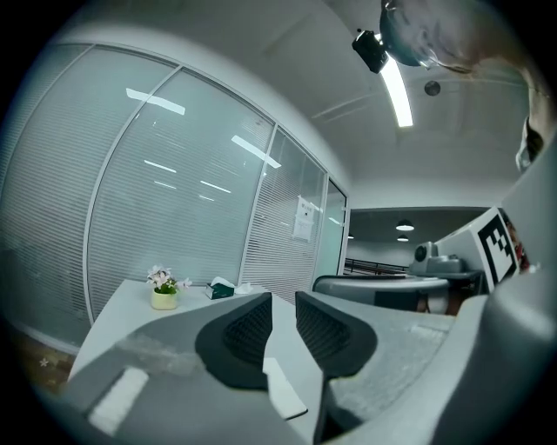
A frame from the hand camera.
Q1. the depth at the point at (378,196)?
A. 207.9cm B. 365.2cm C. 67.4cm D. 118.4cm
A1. A.

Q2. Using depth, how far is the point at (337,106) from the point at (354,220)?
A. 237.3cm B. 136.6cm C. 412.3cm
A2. C.

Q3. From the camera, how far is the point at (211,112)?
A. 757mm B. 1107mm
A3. A.

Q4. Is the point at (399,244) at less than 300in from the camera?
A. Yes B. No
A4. A.

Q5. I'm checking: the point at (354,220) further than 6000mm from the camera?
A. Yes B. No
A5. B.

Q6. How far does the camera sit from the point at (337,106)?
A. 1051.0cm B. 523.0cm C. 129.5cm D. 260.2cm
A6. C.

